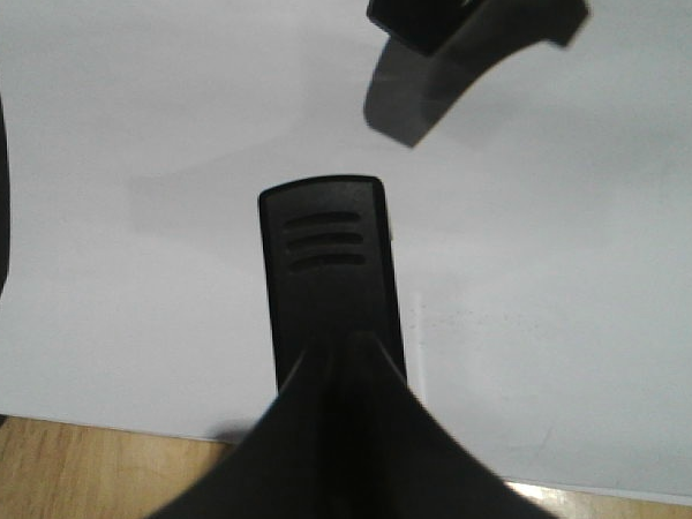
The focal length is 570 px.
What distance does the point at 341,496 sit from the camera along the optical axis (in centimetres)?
10.2

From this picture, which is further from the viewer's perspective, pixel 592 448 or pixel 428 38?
pixel 592 448

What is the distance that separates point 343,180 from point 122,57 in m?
0.173

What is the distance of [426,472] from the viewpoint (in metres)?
0.072

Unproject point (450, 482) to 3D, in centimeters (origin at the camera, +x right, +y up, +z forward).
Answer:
(1.2, -2.6, 6.9)

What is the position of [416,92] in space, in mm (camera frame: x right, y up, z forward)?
(30, 71, 239)

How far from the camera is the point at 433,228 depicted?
22.1 cm

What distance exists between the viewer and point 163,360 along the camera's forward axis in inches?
8.57

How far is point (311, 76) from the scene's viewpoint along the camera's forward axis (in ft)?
0.820

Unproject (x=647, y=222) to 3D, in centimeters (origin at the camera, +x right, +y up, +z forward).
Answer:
(10.9, 1.4, 21.0)

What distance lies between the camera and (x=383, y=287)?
138 mm

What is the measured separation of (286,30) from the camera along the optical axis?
26.0cm

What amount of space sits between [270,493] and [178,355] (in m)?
0.161

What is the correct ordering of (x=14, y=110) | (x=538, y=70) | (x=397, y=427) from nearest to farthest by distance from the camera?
(x=397, y=427)
(x=538, y=70)
(x=14, y=110)

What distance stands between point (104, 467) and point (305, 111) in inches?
6.22

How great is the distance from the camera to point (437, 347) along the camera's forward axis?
0.679 feet

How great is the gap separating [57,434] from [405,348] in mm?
131

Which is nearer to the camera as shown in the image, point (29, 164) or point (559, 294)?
point (559, 294)

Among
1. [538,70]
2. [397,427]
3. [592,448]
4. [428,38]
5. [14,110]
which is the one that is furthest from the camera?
[14,110]

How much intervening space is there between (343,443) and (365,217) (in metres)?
0.056

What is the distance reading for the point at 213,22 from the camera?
267mm

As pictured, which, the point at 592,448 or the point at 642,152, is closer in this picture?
the point at 592,448
